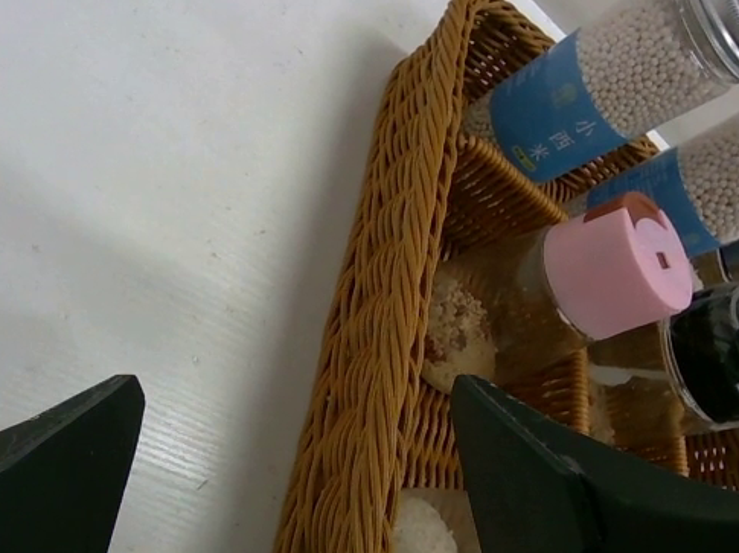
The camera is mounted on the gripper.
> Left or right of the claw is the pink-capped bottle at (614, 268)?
Right.
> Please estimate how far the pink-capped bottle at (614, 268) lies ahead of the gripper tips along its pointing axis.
2.4in.
